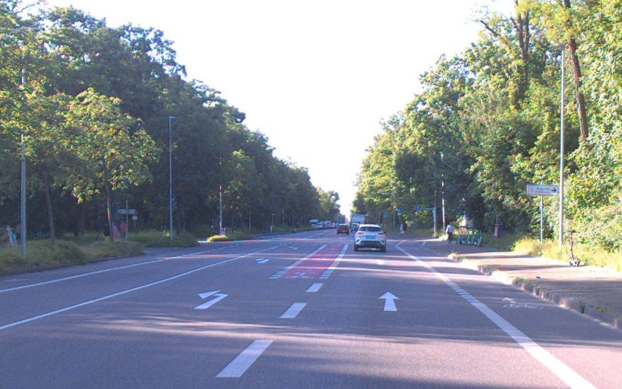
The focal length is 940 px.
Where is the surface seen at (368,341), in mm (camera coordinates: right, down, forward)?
(752, 1849, 12319)

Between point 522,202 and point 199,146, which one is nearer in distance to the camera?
point 522,202

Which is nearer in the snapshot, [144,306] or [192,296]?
[144,306]

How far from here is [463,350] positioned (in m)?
11.4

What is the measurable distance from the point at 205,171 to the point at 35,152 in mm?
34343

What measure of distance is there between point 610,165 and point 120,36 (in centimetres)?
5393

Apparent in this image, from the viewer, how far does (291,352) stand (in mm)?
11368

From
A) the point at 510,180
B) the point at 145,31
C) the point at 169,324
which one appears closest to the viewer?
the point at 169,324

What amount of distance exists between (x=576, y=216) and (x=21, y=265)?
2075 centimetres

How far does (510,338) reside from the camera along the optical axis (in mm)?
12961

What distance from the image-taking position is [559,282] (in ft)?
78.5

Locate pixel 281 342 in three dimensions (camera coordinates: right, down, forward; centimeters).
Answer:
(-38, 185, 1231)

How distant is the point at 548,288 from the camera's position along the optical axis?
22069mm

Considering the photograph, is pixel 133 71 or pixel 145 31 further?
pixel 145 31

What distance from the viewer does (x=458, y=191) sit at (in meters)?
67.7

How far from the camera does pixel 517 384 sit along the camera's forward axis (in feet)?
30.0

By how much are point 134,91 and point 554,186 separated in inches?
1572

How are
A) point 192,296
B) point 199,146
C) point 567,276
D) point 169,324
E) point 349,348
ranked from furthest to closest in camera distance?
point 199,146, point 567,276, point 192,296, point 169,324, point 349,348

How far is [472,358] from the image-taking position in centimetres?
1089

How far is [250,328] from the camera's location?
1392 centimetres

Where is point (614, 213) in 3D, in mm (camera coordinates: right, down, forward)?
(10796, 641, 32630)

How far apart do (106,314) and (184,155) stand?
176 ft

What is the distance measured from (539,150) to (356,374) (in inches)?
1821
